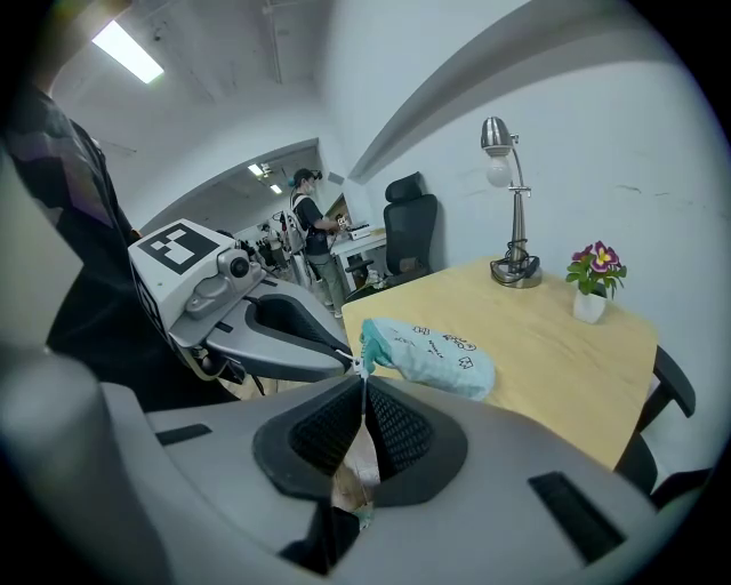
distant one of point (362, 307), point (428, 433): point (362, 307)
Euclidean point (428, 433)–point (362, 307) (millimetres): 448
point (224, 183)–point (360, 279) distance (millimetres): 4336
